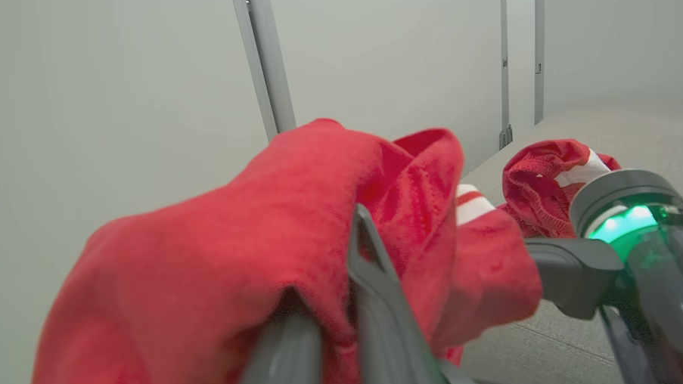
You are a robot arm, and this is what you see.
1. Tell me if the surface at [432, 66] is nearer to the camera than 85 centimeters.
No.
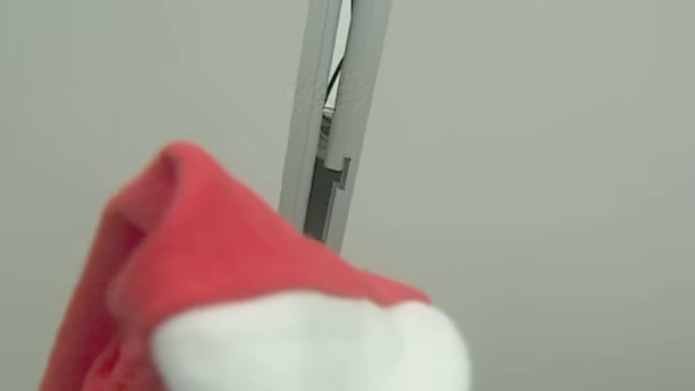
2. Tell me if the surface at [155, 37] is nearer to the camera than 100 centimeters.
Yes.
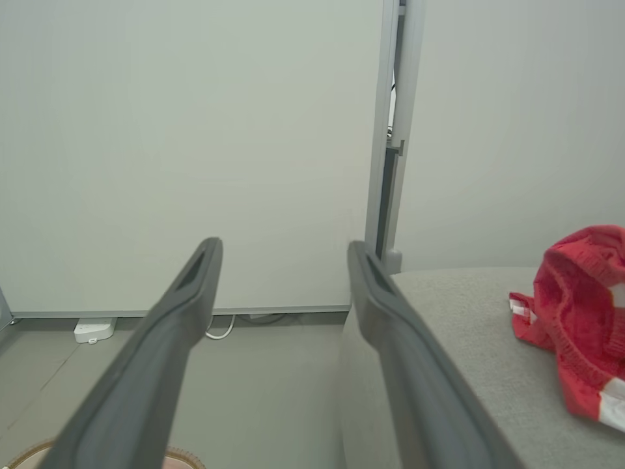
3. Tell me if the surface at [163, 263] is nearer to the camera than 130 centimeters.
Yes.
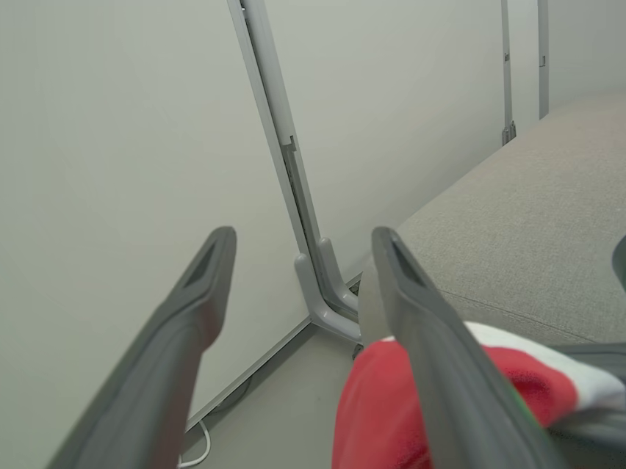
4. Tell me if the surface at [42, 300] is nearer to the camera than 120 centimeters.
Yes.
